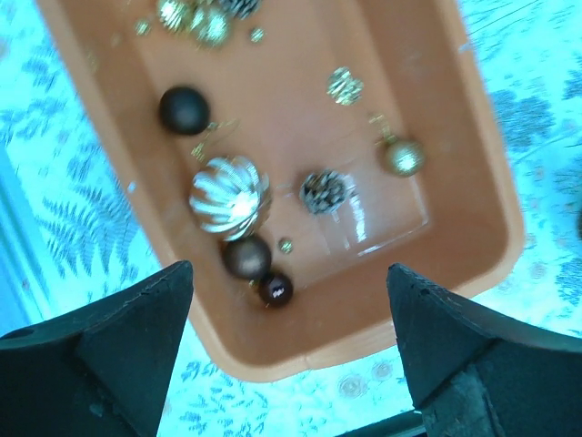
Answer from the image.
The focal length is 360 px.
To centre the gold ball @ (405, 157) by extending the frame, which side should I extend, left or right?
Right
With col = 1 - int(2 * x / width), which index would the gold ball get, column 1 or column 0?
Column 0
